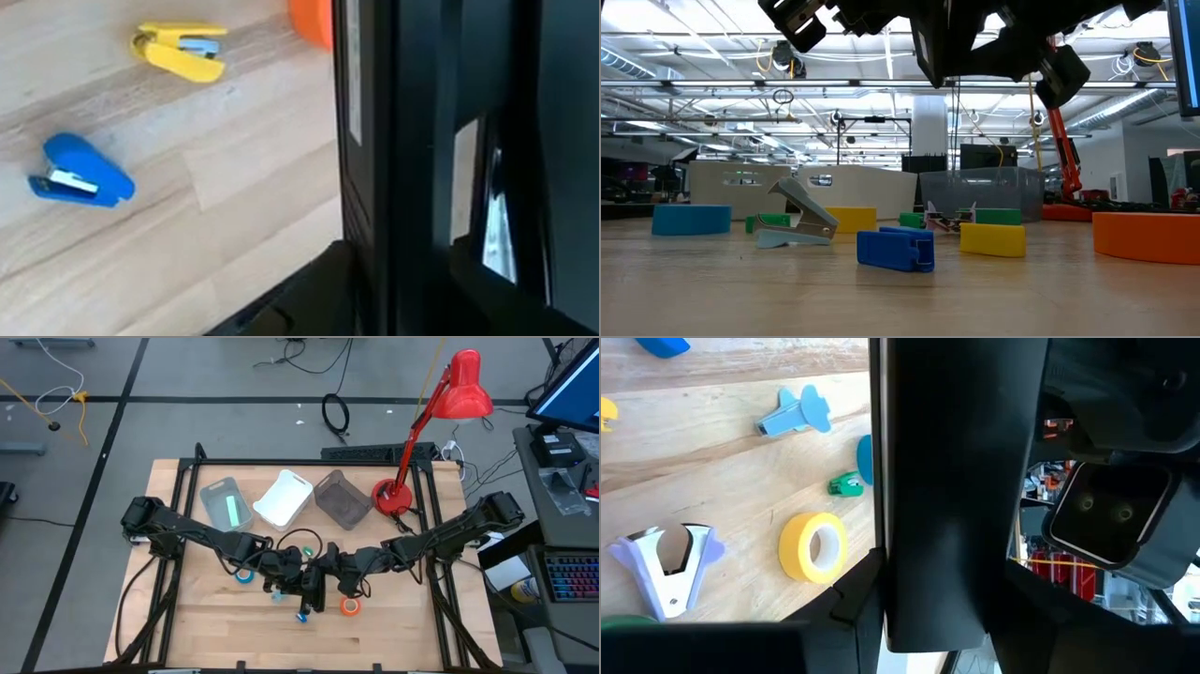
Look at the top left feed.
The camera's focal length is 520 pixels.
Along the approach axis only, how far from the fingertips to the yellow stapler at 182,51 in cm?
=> 12.9 cm
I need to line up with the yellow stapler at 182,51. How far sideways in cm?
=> Left: 7.9 cm
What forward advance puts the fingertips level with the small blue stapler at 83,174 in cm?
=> 10.4 cm
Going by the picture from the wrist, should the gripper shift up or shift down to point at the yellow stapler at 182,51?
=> Up
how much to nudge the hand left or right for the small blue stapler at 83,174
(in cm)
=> Left: 11.8 cm
